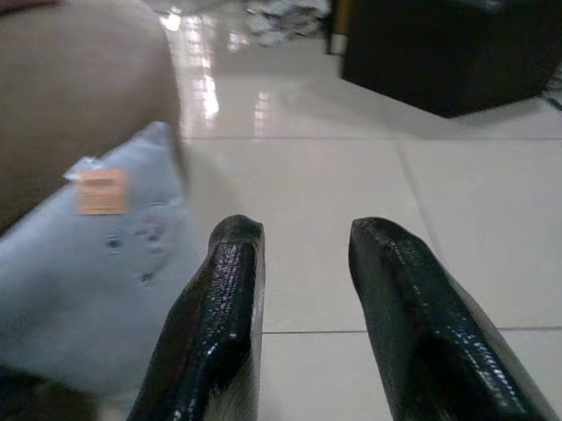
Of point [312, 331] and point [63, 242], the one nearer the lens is point [63, 242].
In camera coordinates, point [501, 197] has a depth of 84 cm.
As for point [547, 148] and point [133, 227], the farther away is point [547, 148].
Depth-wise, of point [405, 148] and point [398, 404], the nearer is point [398, 404].
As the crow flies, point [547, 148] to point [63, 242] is 108 cm.
